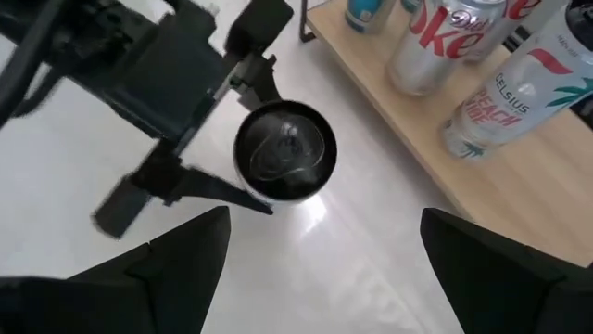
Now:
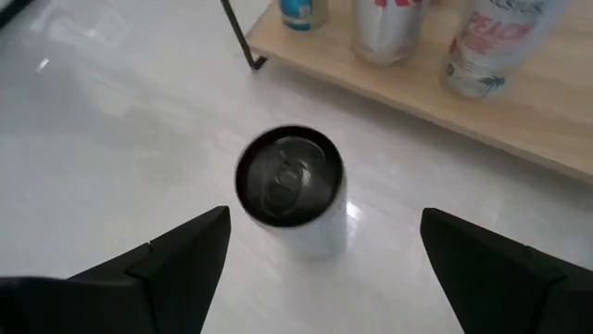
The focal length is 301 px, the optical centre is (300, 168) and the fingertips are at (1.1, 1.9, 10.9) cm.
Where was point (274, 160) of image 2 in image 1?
[283, 128]
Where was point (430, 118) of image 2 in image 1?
[415, 153]
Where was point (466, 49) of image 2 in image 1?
[465, 114]
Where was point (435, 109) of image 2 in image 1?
[421, 148]
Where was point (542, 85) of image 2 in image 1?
[508, 172]
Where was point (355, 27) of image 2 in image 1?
[396, 51]
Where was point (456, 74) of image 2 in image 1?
[451, 129]
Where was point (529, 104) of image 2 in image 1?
[495, 184]
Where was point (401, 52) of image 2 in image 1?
[421, 90]
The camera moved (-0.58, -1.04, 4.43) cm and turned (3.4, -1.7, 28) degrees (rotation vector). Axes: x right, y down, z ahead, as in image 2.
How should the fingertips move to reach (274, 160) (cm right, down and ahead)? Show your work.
Match in image 1: (283, 128)
Lens distortion: too large to triangulate
Depth by eye ≈ 15.3 cm
Right of the camera = (x - centre x) · depth / focal length = (274 - 300) · 15.3 / 301 = -1.3 cm
Down from the camera = (y - centre y) · depth / focal length = (160 - 168) · 15.3 / 301 = -0.4 cm
From the fingertips = (right, down, depth) - fingertips = (-1.3, -0.4, 15.3) - (1.1, 1.9, 10.9) = (-2.4, -2.3, 4.4) cm
Between the fingers? no
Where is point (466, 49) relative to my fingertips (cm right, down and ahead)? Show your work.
Match in image 1: (465, 114)
Lens distortion: small
Corrected for the turn = (465, 114) rotated by (-3.4, 1.7, -28) degrees = (433, 58)
Shift in x = 433 - 466 = -33 px
Pixels from centre = 433 - 300 = 133 px
Depth = (focal length · move right - pixels from centre · move ahead) / shift = (301 · (-0.58) - 133 · 4.43) / (-33) = (-174.58 - 589.19) / (-33) = -763.77 / (-33) = 23.1 cm
Right of the camera = (x - centre x) · depth / focal length = (466 - 300) · 23.1 / 301 = 12.7 cm
Down from the camera = (y - centre y) · depth / focal length = (49 - 168) · 23.1 / 301 = -9.1 cm
From the fingertips = (right, down, depth) - fingertips = (12.7, -9.1, 23.1) - (1.1, 1.9, 10.9) = (11.6, -11.0, 12.2) cm
Between the fingers? no
